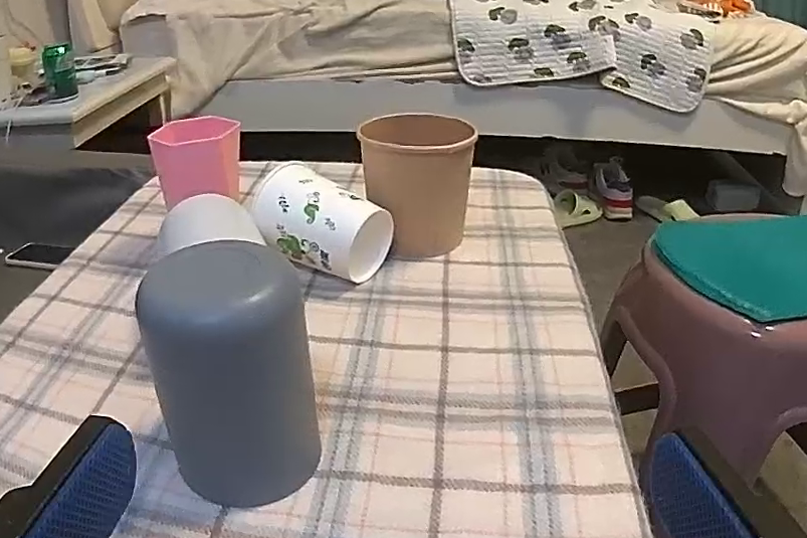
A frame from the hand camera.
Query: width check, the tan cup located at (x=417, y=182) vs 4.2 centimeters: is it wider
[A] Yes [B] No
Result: A
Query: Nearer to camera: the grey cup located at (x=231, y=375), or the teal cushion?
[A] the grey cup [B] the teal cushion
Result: A
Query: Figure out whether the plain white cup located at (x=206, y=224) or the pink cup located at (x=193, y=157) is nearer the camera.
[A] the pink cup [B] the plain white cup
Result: B
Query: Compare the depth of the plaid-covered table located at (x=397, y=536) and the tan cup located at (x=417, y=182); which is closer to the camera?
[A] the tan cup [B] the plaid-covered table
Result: B
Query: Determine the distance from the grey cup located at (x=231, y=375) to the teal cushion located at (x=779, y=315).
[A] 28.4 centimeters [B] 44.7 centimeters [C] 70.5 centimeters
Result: B
